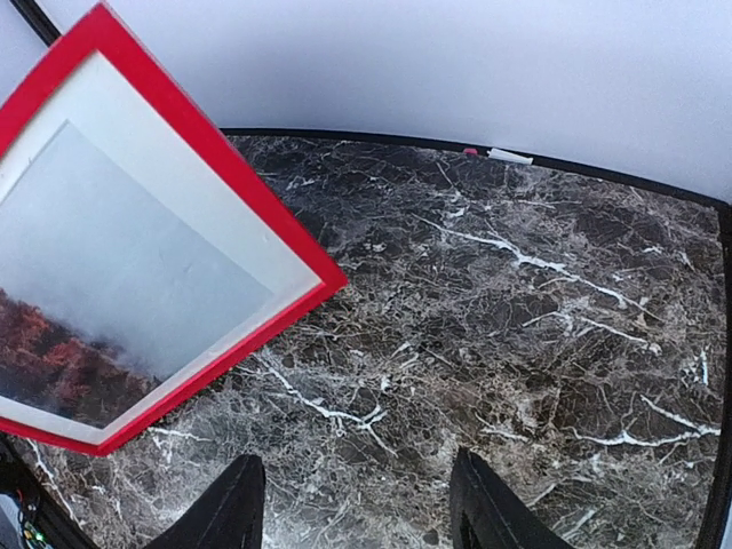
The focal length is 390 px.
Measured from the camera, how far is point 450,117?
0.497 metres

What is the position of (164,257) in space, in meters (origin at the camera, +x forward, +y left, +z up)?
(0.286, 0.152, 0.014)

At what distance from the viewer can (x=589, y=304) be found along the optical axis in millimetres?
378

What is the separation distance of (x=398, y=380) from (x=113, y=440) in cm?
37.5

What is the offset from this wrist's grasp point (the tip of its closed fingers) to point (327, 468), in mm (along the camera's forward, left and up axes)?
(280, 29, -149)

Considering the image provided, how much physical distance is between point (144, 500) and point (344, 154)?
557 millimetres

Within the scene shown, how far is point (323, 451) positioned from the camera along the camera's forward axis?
15.08 inches

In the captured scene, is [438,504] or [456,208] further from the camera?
[456,208]

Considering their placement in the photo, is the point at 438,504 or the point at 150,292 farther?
the point at 438,504

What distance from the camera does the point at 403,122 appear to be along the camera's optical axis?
540 millimetres

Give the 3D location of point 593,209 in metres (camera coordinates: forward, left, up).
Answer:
(0.424, -0.296, 0.082)

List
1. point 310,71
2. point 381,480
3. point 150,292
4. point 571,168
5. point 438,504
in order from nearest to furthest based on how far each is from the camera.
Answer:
point 150,292
point 438,504
point 381,480
point 571,168
point 310,71

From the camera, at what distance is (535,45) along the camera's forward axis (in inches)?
13.81

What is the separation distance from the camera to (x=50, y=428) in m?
0.341

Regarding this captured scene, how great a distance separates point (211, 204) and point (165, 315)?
12.0 cm

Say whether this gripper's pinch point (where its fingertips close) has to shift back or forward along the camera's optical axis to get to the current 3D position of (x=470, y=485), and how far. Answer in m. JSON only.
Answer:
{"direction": "back", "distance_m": 0.017}

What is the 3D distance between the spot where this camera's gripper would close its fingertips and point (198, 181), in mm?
232

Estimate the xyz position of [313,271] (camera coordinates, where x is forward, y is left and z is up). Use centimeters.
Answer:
(37.6, 4.0, 0.3)

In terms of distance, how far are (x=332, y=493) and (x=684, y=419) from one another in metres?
0.385

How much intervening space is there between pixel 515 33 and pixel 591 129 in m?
0.161

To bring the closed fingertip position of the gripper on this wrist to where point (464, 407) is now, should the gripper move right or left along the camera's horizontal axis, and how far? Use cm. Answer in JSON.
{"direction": "right", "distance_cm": 11.0}

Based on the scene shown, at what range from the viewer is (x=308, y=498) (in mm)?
364

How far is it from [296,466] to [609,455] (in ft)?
1.066

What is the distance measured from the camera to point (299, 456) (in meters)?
0.386

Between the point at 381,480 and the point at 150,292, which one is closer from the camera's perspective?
the point at 150,292

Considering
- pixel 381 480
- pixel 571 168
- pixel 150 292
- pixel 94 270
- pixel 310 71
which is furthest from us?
pixel 310 71

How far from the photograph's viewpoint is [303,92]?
54.7 cm
